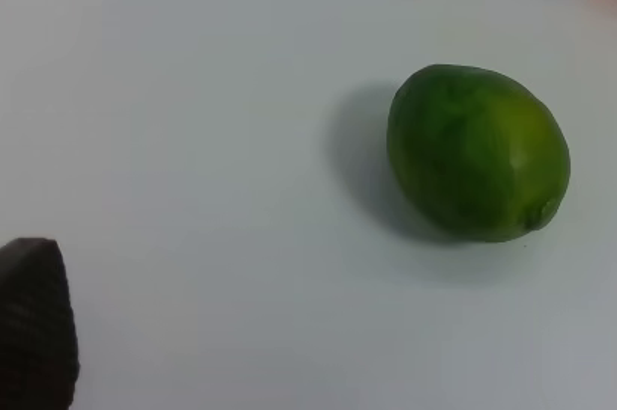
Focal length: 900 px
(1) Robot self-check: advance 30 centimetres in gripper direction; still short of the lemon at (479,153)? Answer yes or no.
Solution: No
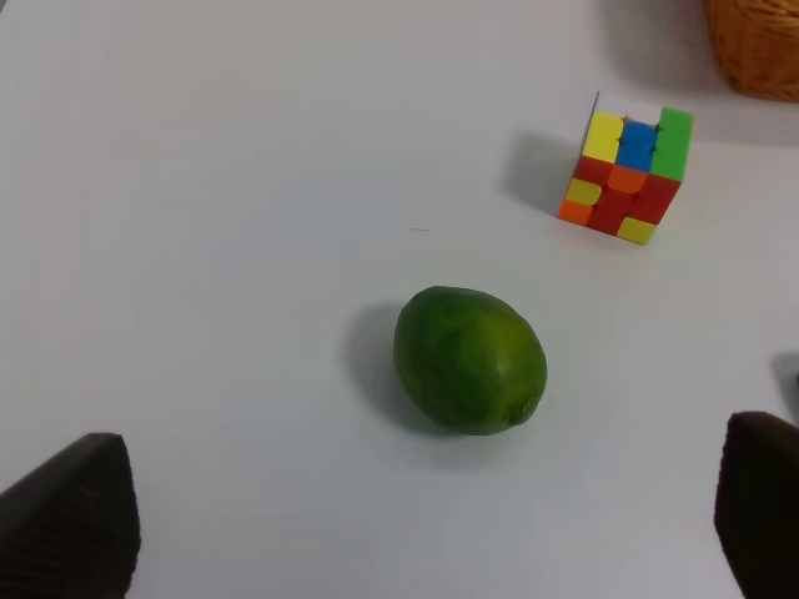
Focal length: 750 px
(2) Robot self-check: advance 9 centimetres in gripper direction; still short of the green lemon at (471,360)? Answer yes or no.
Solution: Yes
